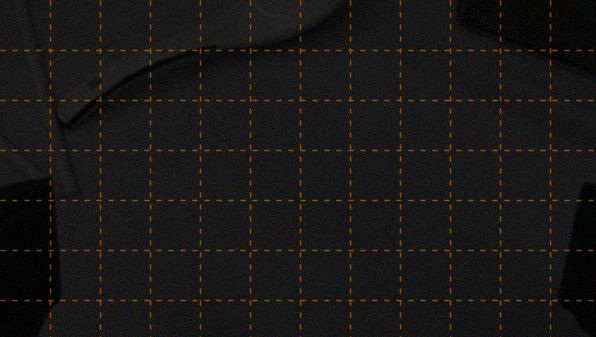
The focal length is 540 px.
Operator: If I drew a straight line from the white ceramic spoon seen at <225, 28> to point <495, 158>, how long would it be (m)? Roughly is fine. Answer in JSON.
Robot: {"result_m": 0.12}
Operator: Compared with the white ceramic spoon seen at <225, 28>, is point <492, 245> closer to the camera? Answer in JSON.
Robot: {"result": true}
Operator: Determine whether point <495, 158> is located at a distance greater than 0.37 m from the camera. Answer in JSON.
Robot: {"result": false}
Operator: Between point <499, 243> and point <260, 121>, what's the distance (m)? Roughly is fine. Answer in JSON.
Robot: {"result_m": 0.09}
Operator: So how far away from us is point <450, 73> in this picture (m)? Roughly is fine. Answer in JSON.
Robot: {"result_m": 0.21}
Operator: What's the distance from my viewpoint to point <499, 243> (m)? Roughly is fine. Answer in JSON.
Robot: {"result_m": 0.16}
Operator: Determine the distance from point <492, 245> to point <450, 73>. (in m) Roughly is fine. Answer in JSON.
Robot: {"result_m": 0.07}
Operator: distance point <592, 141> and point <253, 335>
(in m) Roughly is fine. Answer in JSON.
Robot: {"result_m": 0.12}
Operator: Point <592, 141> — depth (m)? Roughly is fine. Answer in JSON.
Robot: {"result_m": 0.18}
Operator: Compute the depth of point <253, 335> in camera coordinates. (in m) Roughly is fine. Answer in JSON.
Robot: {"result_m": 0.15}
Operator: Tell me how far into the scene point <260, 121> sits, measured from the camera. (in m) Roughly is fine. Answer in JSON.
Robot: {"result_m": 0.20}
